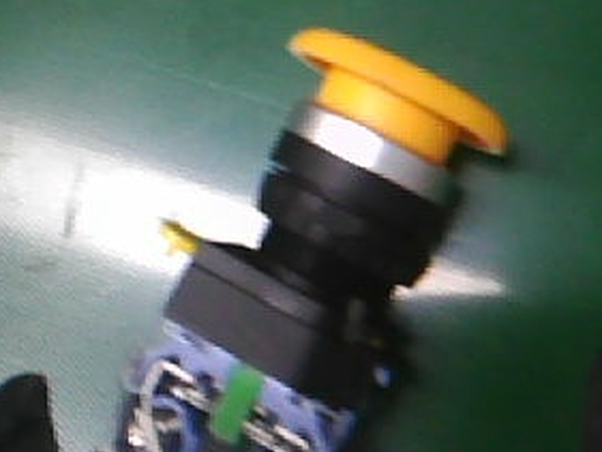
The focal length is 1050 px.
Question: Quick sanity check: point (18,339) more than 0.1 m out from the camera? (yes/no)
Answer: Yes.

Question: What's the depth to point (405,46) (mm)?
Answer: 196 mm.

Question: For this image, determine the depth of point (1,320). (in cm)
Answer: 20.3 cm.

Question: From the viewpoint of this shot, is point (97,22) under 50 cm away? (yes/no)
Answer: Yes.

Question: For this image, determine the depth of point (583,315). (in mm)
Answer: 185 mm.

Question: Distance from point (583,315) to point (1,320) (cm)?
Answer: 10.8 cm.

